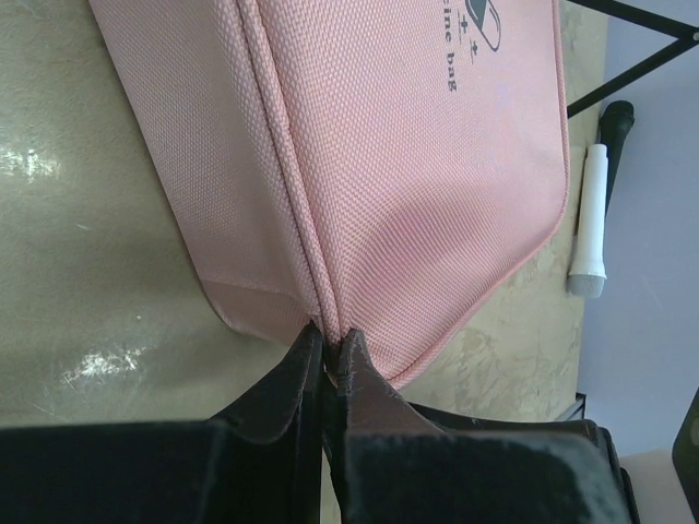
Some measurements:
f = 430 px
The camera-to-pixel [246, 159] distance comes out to 122 mm.
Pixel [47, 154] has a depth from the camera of 149 mm.
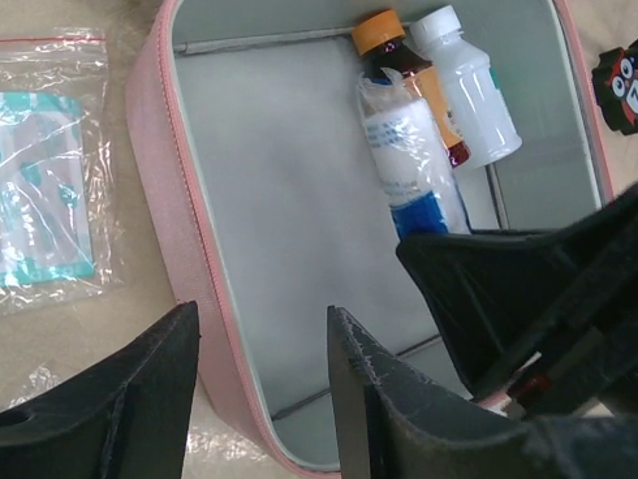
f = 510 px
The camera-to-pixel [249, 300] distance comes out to 280 mm.
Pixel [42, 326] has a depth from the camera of 231 mm.
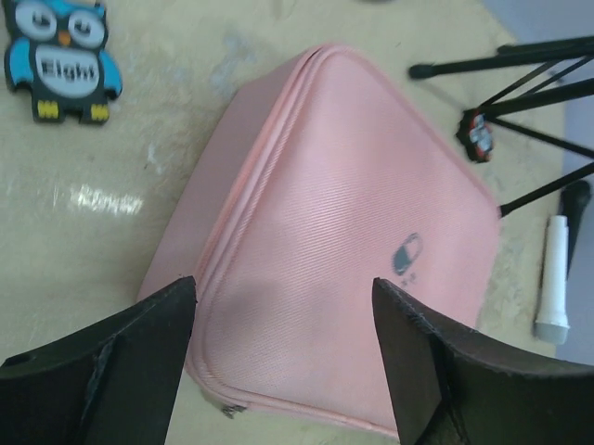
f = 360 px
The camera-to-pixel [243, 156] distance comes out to 199 mm.
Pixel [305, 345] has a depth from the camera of 196 mm.
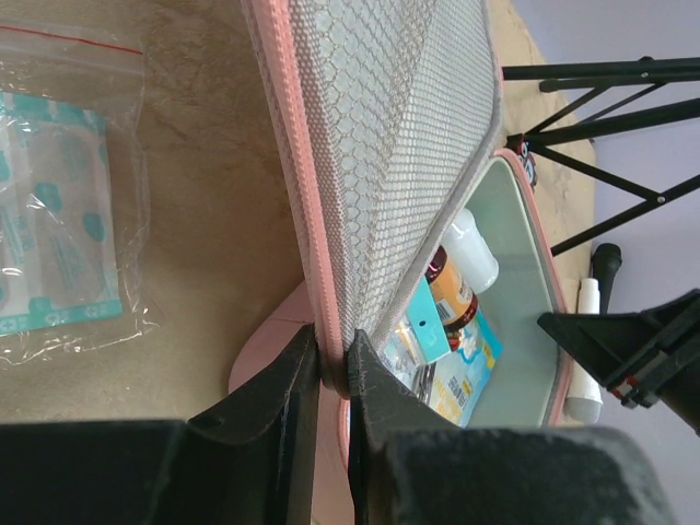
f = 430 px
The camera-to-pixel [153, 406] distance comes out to 197 mm.
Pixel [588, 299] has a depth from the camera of 701 mm.
